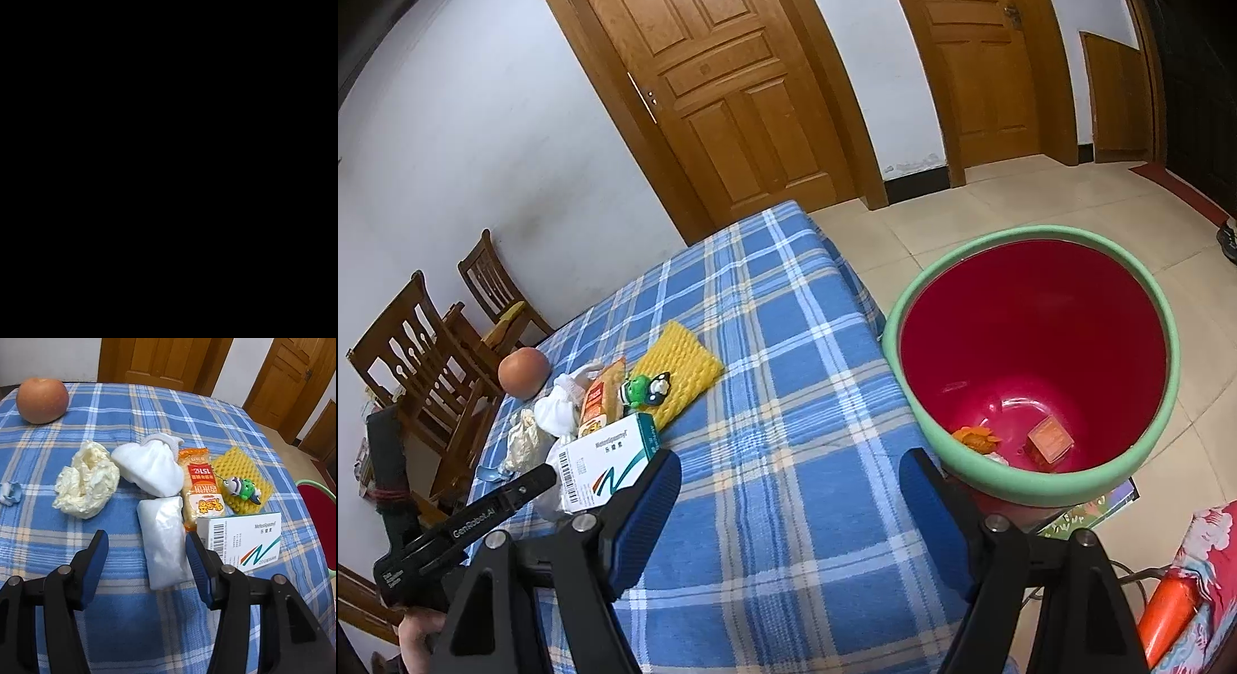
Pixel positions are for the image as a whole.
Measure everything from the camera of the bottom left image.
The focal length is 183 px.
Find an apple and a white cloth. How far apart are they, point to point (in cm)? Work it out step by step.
Apple: pixel (42, 400), depth: about 17.7 cm
White cloth: pixel (151, 466), depth: about 14.5 cm
Gap in the image plane: about 16.1 cm
Depth gap = 17.7 - 14.5 = 3.2 cm
Total distance = sqrt(gap in the image plane^2 + depth gap^2) = sqrt(16.1^2 + 3.2^2) = 16.4 cm
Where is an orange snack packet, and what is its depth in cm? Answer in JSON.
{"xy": [199, 484], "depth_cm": 16.2}
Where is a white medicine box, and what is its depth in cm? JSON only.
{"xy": [243, 541], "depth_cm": 12.7}
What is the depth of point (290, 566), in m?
0.149
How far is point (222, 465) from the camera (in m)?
0.201
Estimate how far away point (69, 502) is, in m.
0.113
